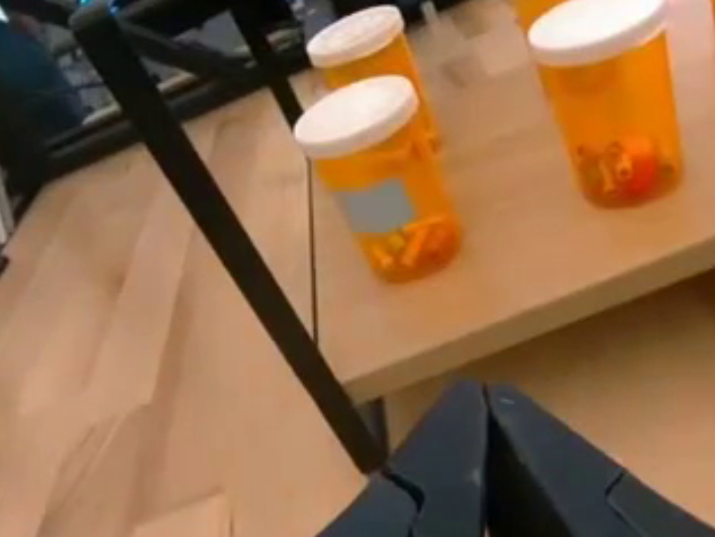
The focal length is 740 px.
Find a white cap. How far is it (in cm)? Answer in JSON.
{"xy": [362, 116], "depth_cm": 25.2}
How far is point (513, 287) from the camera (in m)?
0.261
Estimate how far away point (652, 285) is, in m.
0.250
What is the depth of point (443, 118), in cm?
38.8
